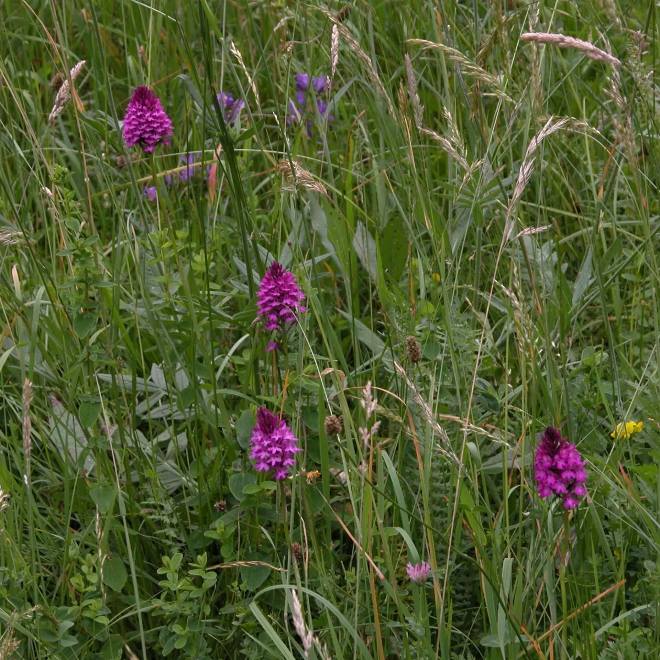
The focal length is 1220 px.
how wide would u say the purple orchid floret at (560, 468) is
Answer in m. 0.031 metres
Of the green leaf at (244, 429) and the purple orchid floret at (560, 468), which lies nearer to the camera? the purple orchid floret
What would the purple orchid floret at (560, 468) measure tip to tip? Answer in m. 0.051 metres
how long is the green leaf at (244, 429)
Answer in m. 0.029 metres
